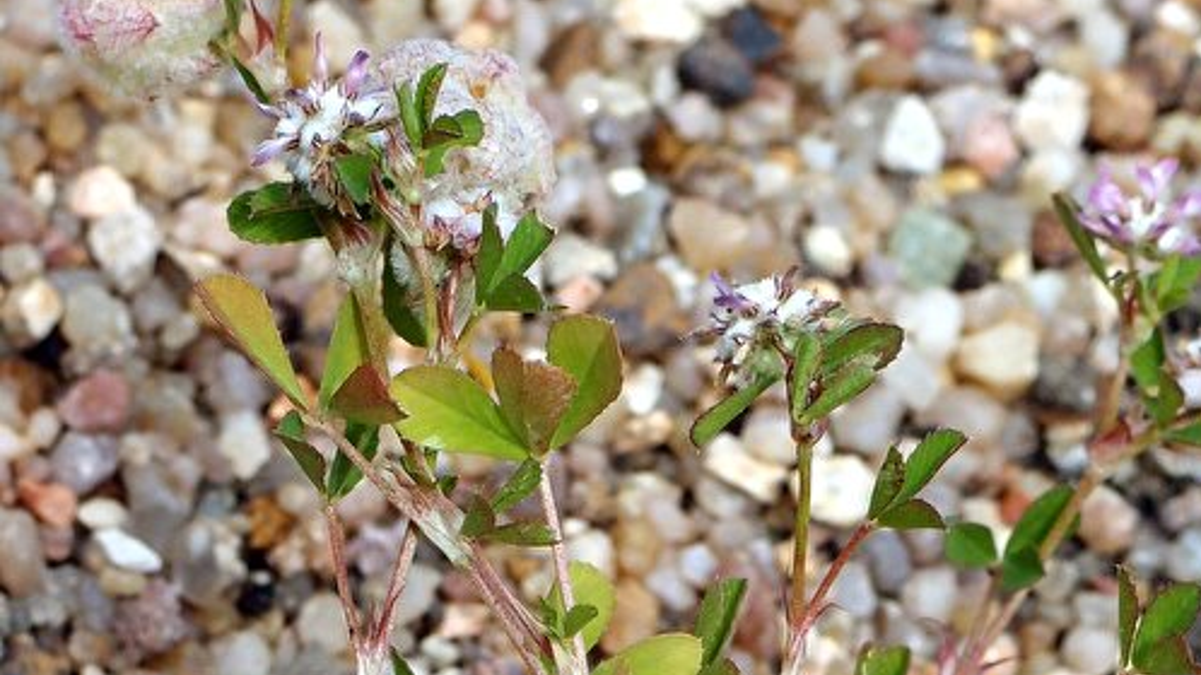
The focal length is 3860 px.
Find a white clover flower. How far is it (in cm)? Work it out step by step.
Pixel: (502, 141)
Edge pixels: (430, 37), (522, 215)
Span in the image = sqrt((522 - 430)^2 + (215 - 37)^2) = 200 px
Actual span: about 1.1 cm
Distance from the camera = focal length * actual span / span in the image = 3860 * 1.1 / 200 = 21.2 cm
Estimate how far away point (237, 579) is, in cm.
28.9
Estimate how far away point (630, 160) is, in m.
0.316
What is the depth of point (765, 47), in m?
0.325
